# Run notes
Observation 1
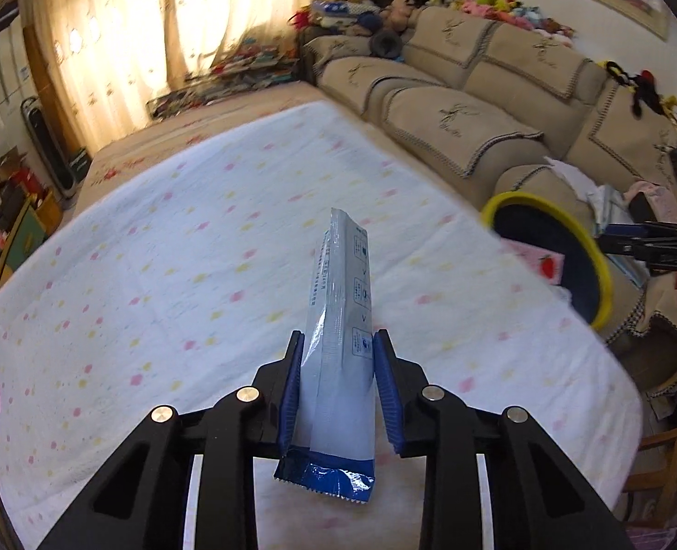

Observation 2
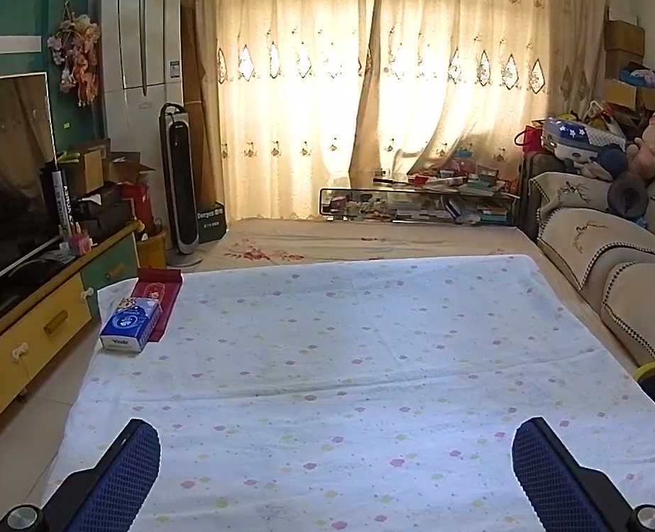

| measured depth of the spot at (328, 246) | 91.3 inches |
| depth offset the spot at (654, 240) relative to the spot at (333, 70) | -44.9 inches |
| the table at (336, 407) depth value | 15.2 inches |
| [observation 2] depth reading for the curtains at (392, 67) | 108.2 inches |
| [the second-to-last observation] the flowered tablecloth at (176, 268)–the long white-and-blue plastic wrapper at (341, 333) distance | 6.0 inches |
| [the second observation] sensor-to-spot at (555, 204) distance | 83.2 inches |
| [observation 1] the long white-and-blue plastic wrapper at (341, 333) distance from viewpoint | 4.5 inches |
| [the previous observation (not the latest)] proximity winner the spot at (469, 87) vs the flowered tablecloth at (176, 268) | The flowered tablecloth at (176, 268) |
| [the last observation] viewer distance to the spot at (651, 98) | 77.1 inches |
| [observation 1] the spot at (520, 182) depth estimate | 30.6 inches |
